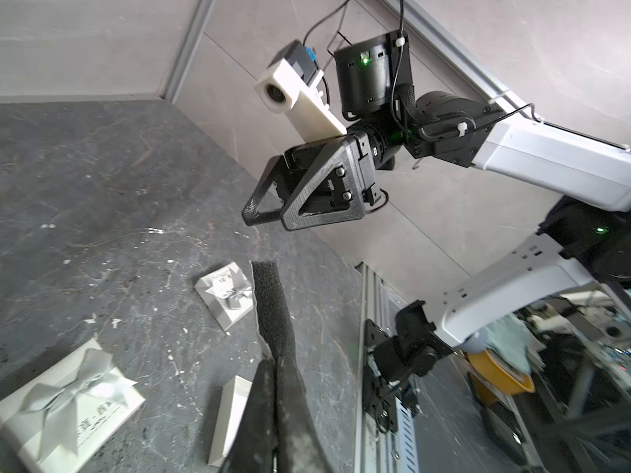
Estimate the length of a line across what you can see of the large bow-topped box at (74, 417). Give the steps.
Physical size ~ 7.1 cm
Opposite edges: (39, 375), (99, 447)
Apparent size = sqrt((99 - 39)**2 + (447 - 375)**2) = 94 px
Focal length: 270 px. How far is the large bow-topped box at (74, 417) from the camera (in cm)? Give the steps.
Distance = focal length * physical size / apparent size = 270 * 7.1 / 94 = 20.4 cm
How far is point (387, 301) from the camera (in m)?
0.731
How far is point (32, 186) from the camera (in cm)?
34.6
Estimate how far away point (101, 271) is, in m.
0.330
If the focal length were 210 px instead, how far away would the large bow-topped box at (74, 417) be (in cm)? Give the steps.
Distance = focal length * physical size / apparent size = 210 * 7.1 / 94 = 15.9 cm
